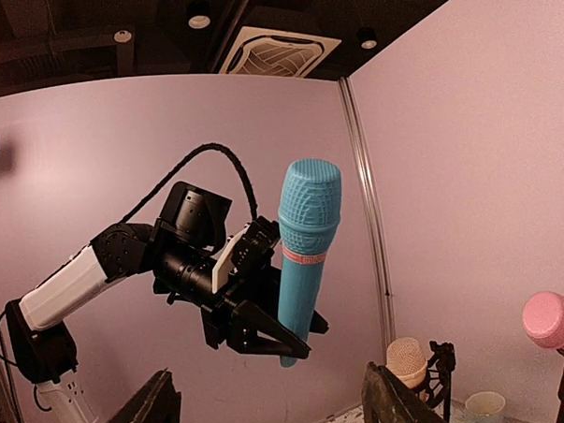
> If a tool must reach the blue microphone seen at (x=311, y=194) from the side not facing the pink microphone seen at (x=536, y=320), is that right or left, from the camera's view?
left
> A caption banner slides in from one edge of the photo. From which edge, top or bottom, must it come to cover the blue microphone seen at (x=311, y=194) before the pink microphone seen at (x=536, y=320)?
top
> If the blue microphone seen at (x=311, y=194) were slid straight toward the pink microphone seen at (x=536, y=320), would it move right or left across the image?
right
